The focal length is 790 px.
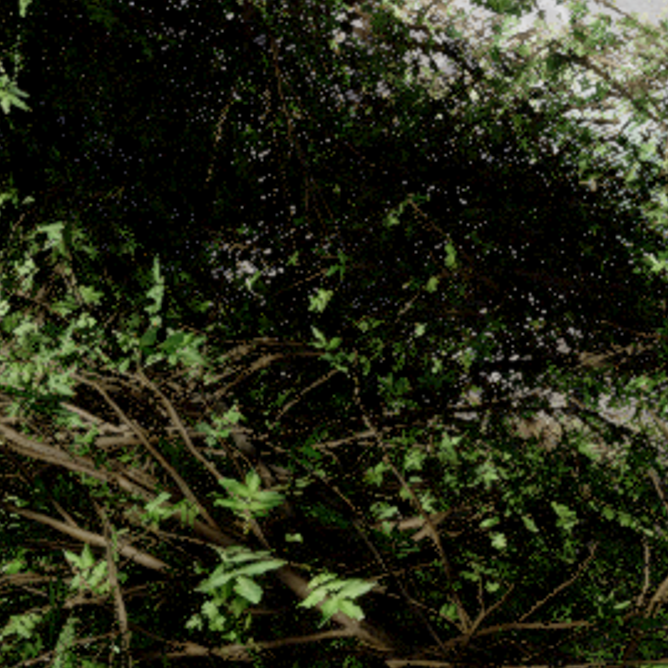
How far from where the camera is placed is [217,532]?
62.5 inches

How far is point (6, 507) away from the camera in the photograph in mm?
1673

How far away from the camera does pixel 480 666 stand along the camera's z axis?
1.55 meters

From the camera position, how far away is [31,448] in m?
1.52

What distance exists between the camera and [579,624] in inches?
71.1

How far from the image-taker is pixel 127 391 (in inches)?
122

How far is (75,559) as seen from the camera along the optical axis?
1.70 metres

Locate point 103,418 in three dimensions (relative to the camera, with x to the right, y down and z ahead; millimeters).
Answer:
(-774, 305, 2868)

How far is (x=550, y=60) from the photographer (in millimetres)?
4264

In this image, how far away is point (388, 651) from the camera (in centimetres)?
165
